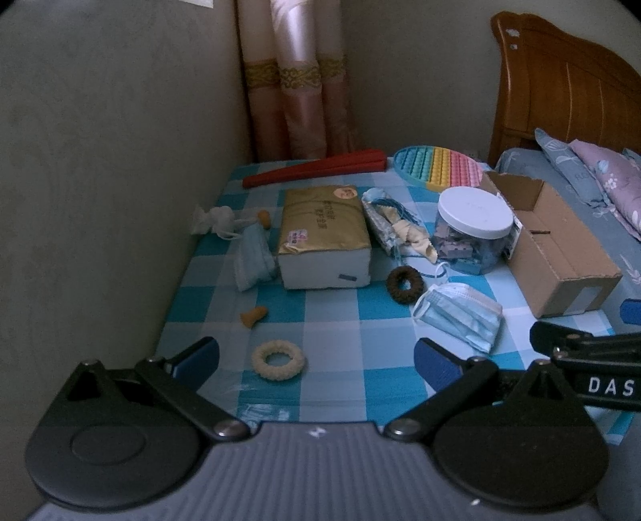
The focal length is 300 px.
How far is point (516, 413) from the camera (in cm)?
5.4
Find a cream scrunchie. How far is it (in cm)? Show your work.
Location: (285, 371)
Edges: (251, 360), (305, 360)
Size in pixels = 305 - 251 = 54 px
True size ≈ 4.8 cm
Distance from the camera = focal length · true size / size in pixels = 300 · 4.8 / 54 = 26.7 cm
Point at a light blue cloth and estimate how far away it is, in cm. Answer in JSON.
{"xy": [559, 154], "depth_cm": 77.4}
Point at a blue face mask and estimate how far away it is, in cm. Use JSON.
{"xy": [455, 308], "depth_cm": 25.4}
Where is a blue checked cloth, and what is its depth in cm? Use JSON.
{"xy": [357, 339], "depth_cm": 27.9}
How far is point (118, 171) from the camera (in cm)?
22.8
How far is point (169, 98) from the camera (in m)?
0.30
